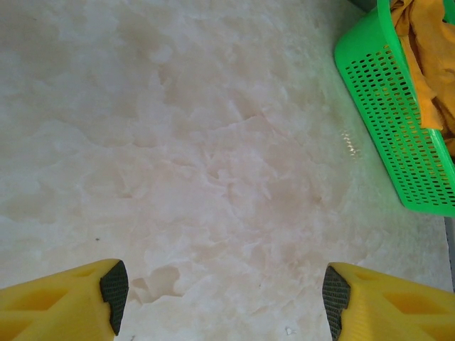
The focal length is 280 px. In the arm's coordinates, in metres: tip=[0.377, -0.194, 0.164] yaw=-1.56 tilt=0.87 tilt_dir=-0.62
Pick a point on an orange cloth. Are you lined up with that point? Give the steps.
Orange cloth: at (427, 38)
Where the gripper would land if lowered vertically: (112, 250)
Offset right in the picture: about 0.346 m
Offset up in the picture: about 0.266 m
Picture right, in the arm's axes = (cos(yaw), sin(yaw)) = (cos(-1.56), sin(-1.56)) = (0.011, -1.000)
Picture up, in the arm's axes = (-sin(yaw), cos(yaw)) = (1.000, 0.011)
Move = offset right * picture right + offset up * picture up = 0.346 * (0.011, -1.000) + 0.266 * (1.000, 0.011) = (0.270, -0.343) m
Target = tip + move = (0.377, -0.194) + (0.270, -0.343) = (0.647, -0.537) m
Length of the move = sqrt(0.270^2 + (-0.343)^2) = 0.437 m
Lined up (within 0.02 m)? 0.437 >= 0.02, so no
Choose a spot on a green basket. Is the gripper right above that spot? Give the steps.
Green basket: at (370, 60)
Where the gripper would land if lowered vertically: (112, 250)
Offset right in the picture: about 0.286 m
Offset up in the picture: about 0.237 m
Picture right, in the arm's axes = (cos(yaw), sin(yaw)) = (cos(-1.56), sin(-1.56)) = (0.011, -1.000)
Picture up, in the arm's axes = (-sin(yaw), cos(yaw)) = (1.000, 0.011)
Move = offset right * picture right + offset up * picture up = 0.286 * (0.011, -1.000) + 0.237 * (1.000, 0.011) = (0.240, -0.283) m
Target = tip + move = (0.377, -0.194) + (0.240, -0.283) = (0.617, -0.477) m
Length of the move = sqrt(0.240^2 + (-0.283)^2) = 0.371 m
Lined up (within 0.02 m)? 0.371 >= 0.02, so no
